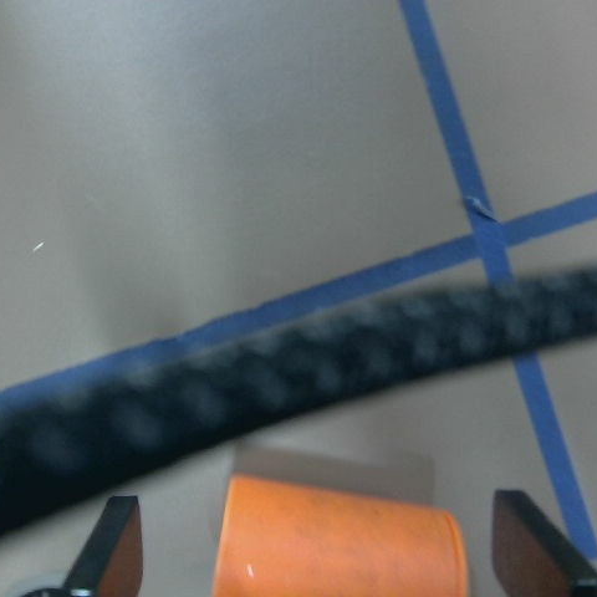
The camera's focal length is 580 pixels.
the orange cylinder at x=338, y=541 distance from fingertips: 3.7 centimetres
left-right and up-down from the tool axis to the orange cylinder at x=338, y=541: right by 1.1 centimetres and down by 2.4 centimetres
